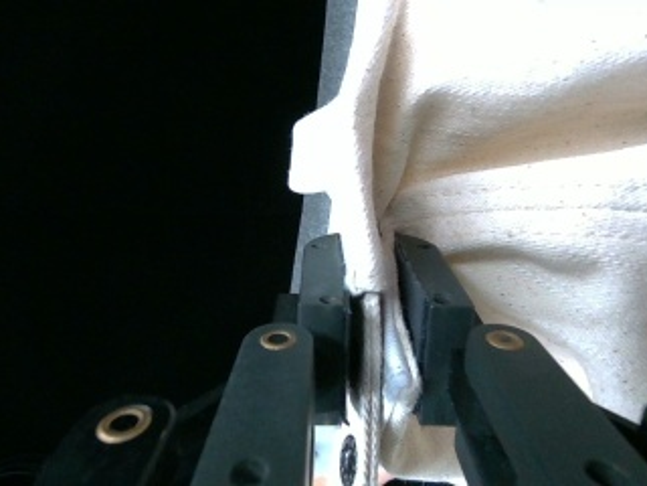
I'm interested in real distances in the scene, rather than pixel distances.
**Question:** How far is pixel (249, 163) located from pixel (170, 209)?
**Answer:** 9.3 inches

**Question:** Taking depth into account, what's the distance between pixel (207, 79) and pixel (278, 71)?
**Answer:** 7.7 inches

**Question:** Which one is less deep in the scene, pixel (579, 310) or pixel (265, 260)?
**Answer:** pixel (579, 310)

**Question:** Depth of pixel (278, 71) minus depth of pixel (100, 33)?
**Answer:** 9.7 inches

**Question:** distance from camera to pixel (249, 163)?
**Answer:** 45.6 inches

**Question:** What depth does the camera see pixel (170, 209) at?
**Answer:** 42.1 inches

